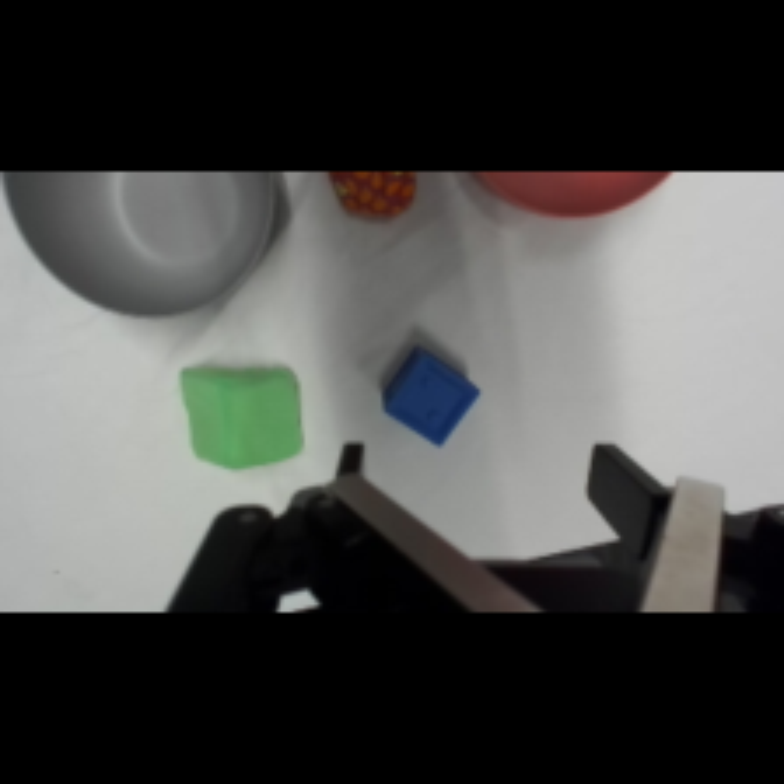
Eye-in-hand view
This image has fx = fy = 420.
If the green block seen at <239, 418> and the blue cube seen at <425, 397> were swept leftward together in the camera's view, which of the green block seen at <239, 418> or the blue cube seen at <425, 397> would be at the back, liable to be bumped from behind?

the blue cube

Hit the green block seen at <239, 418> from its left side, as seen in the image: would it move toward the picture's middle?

yes

